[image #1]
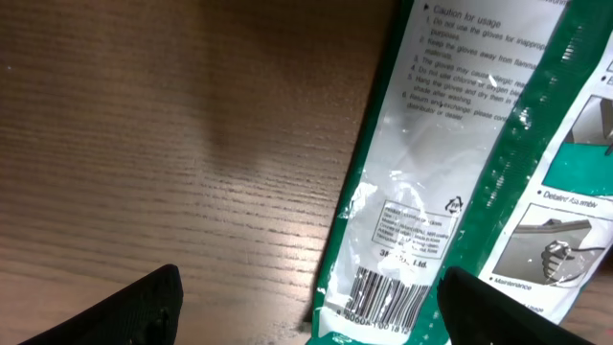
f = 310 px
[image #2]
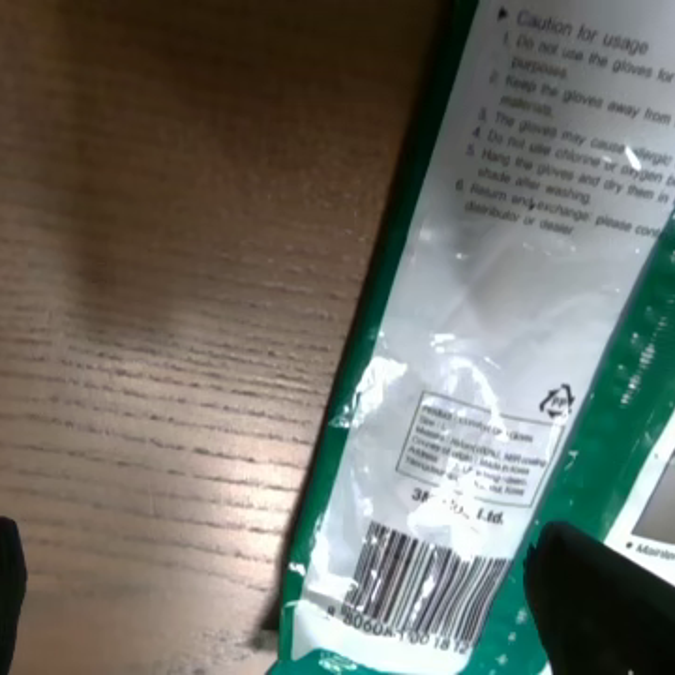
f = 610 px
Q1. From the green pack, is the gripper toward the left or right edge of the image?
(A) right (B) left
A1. B

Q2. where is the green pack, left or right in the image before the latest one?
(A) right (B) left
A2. A

